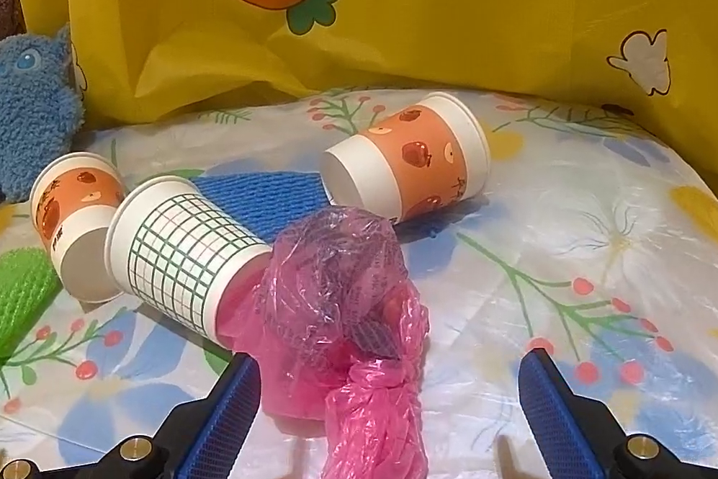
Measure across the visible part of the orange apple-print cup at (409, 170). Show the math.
Real size: about 5.7 cm
Edge pixels: (382, 120), (431, 210)
Size in the image = sqrt((431 - 382)^2 + (210 - 120)^2) = 102 px
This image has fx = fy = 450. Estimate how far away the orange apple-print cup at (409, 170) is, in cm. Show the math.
Depth = focal length * real size / size in the image = 450 * 5.7 / 102 = 25.1 cm
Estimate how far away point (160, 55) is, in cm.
34.4
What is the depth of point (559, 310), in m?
0.213
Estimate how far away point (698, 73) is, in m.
0.294
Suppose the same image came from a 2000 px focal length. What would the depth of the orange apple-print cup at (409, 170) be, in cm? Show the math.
Depth = focal length * real size / size in the image = 2000 * 5.7 / 102 = 111.8 cm
